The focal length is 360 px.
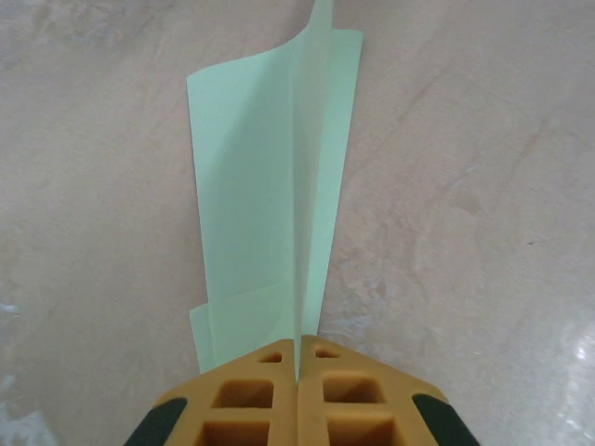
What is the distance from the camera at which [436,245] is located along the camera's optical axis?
0.120 m

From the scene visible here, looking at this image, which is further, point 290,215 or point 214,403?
point 290,215

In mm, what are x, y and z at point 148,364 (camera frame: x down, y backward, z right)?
(46, -116, -47)

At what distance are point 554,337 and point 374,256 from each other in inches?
2.24

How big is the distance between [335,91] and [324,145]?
27 millimetres

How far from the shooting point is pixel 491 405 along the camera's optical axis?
0.100 meters

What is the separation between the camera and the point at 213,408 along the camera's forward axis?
2.41 inches

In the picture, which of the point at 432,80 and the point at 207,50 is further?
the point at 207,50

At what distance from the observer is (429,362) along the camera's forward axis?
0.107 metres

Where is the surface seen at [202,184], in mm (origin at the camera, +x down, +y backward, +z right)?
(-14, -141, -35)

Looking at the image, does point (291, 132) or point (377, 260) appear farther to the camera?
point (291, 132)

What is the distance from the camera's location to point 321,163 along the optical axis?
0.138 meters

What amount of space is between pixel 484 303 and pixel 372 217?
1.74 inches

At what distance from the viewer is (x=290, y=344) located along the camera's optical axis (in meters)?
0.086

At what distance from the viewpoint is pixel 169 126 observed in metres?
0.154

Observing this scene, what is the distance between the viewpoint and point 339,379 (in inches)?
2.81

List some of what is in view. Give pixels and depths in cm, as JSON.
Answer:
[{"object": "paper plane", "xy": [270, 195], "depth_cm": 13.5}]

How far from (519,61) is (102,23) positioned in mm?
200
